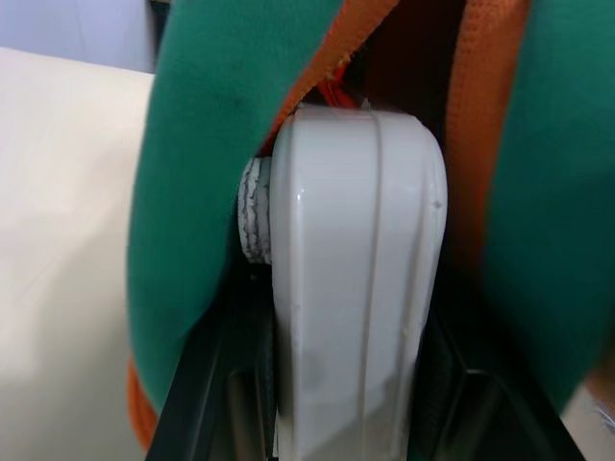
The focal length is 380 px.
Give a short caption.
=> White object amid green, orange-trimmed fabric
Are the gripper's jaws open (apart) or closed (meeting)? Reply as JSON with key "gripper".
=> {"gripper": "open"}
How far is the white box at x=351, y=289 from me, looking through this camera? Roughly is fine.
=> It's about 6 cm away.
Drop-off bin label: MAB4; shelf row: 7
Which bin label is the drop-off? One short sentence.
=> The drop-off bin label is MAB4.
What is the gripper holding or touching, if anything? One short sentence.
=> A glossy white object with rounded edges is between its black fingers.
